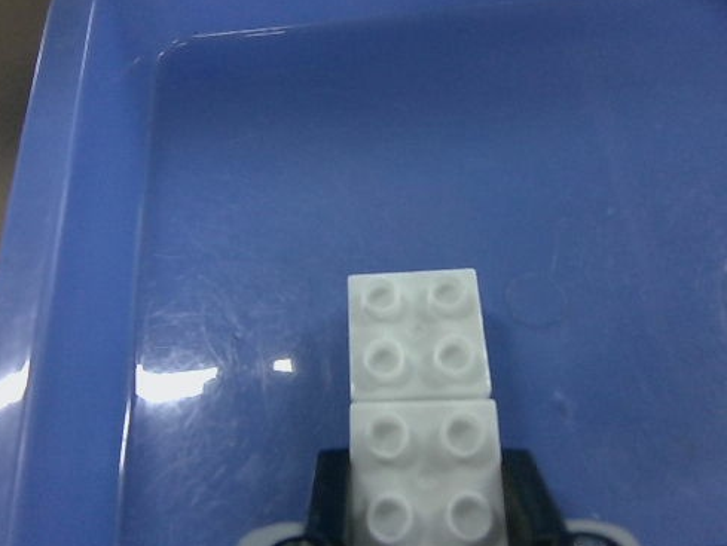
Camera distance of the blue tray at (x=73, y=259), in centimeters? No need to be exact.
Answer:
Roughly 18 cm.
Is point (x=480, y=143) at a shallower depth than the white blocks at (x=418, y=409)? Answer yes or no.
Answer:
No
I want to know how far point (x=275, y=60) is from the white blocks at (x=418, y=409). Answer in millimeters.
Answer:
Approximately 141 mm.
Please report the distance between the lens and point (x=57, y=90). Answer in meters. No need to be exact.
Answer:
Maybe 0.20 m.
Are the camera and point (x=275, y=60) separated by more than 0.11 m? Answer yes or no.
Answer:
Yes
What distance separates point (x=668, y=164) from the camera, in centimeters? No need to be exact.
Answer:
Estimated at 21 cm.
